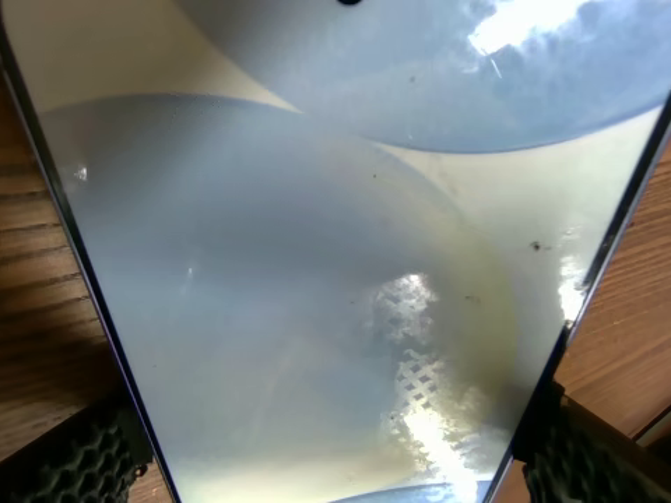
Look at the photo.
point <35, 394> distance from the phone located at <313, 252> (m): 0.060
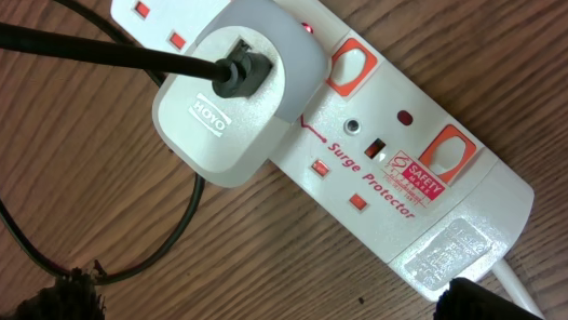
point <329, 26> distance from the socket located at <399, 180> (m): 0.070
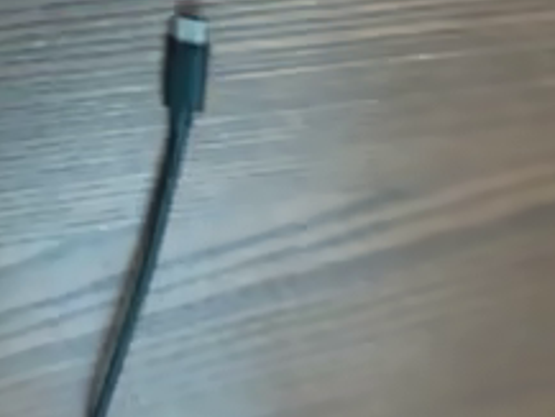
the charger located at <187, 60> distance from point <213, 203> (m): 0.053
